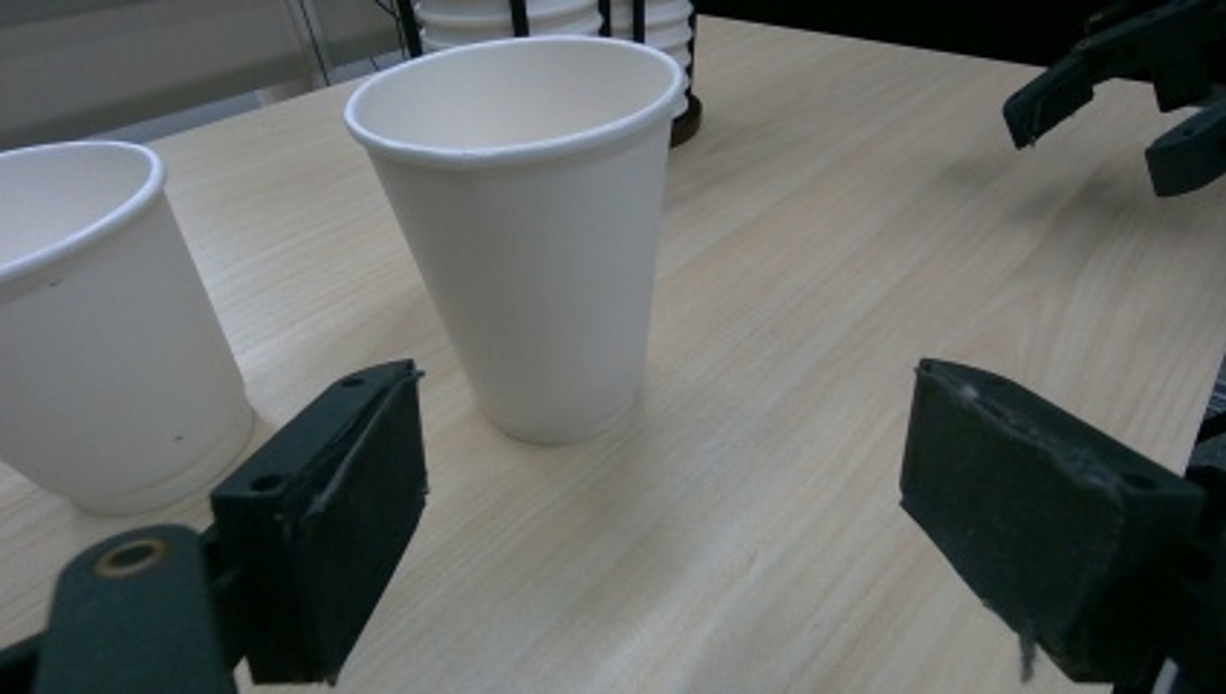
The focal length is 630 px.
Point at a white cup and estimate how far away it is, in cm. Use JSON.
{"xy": [125, 412], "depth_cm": 17.2}
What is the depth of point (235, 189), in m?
0.377
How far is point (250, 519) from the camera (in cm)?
6.3
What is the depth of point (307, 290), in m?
0.290
